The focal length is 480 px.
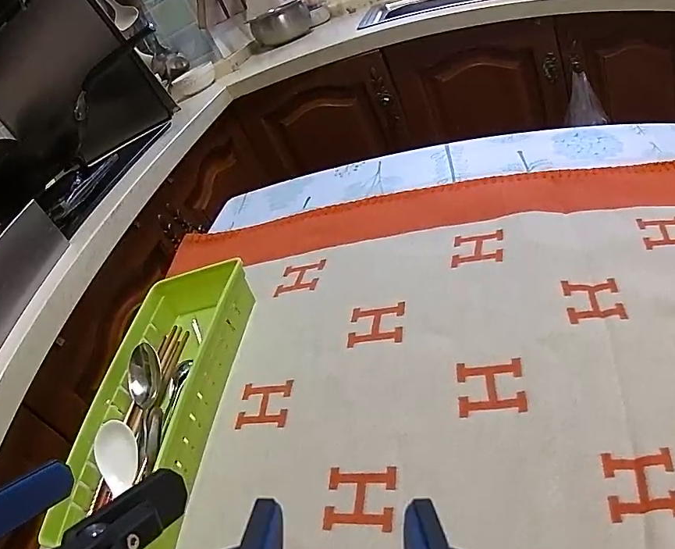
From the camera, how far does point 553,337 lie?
1.020 feet

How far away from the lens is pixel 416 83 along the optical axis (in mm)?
970

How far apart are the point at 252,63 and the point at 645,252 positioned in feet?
3.528

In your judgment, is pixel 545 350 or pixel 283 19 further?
pixel 283 19

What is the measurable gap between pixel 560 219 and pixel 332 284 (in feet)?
0.729

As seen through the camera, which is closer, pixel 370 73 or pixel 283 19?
pixel 370 73

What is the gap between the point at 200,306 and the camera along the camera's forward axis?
50.1cm

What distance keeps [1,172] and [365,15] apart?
97.5cm

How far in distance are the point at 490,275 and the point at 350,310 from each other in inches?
4.82

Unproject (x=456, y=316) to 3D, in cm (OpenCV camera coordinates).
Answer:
(9.2, 3.1, 36.0)

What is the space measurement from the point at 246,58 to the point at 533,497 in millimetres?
1317

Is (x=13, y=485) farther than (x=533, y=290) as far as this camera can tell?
No

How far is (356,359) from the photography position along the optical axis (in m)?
0.364

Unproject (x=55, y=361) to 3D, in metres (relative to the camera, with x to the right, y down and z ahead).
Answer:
(-0.343, 0.088, 0.498)

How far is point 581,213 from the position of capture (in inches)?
15.84

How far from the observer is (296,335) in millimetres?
412

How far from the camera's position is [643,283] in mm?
317

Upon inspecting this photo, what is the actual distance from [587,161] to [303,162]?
76.4 centimetres

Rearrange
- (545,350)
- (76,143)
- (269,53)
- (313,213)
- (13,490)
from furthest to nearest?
(269,53), (76,143), (313,213), (545,350), (13,490)

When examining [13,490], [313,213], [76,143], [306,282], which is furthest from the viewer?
[76,143]

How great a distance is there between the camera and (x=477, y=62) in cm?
91.8

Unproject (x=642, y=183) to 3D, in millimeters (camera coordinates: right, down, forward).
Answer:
(302, -109, 408)

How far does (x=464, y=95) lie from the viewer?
970 millimetres
